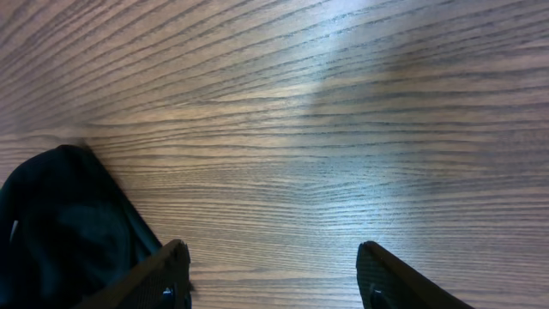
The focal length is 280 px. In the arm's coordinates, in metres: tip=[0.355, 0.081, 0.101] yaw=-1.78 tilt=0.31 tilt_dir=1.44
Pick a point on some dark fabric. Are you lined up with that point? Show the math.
Dark fabric: at (82, 239)
Spot straight below the gripper: (322, 137)
Error right in the image ≈ -0.223 m
Error up in the image ≈ -0.124 m
Image right, in the arm's axes = (cos(yaw), sin(yaw)) = (cos(-1.78), sin(-1.78)) = (-0.208, -0.978)
Image up, in the arm's axes = (-sin(yaw), cos(yaw)) = (0.978, -0.208)
Move = error right × image right + error up × image up = -0.223 × (-0.208, -0.978) + (-0.124) × (0.978, -0.208) = (-0.075, 0.244) m
Target = tip + move = (0.355, 0.081) + (-0.075, 0.244) = (0.280, 0.325) m
Length of the move = √((-0.075)² + 0.244²) = 0.255 m
Lined up (within 0.02 m)? 0.255 ≥ 0.02, so no
